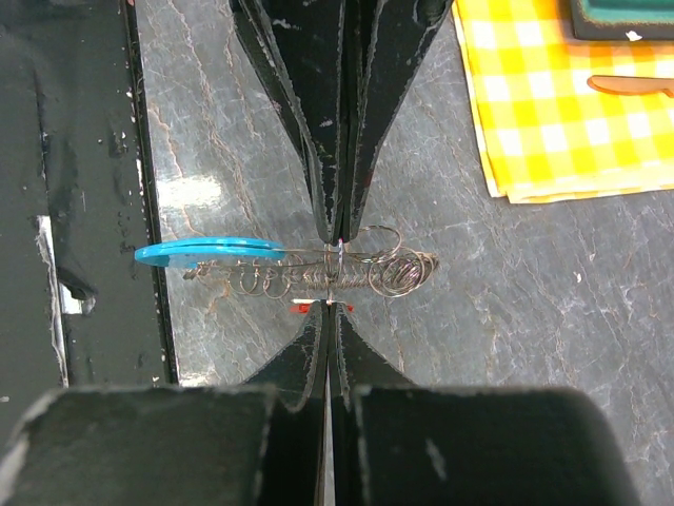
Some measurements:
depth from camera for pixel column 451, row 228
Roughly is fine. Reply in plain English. 35 cm or so.
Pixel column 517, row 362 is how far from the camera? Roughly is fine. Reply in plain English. Around 35 cm.
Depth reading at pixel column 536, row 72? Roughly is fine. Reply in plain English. It's roughly 38 cm from the lens.
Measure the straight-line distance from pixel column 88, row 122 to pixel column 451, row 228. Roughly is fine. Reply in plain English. 29 cm
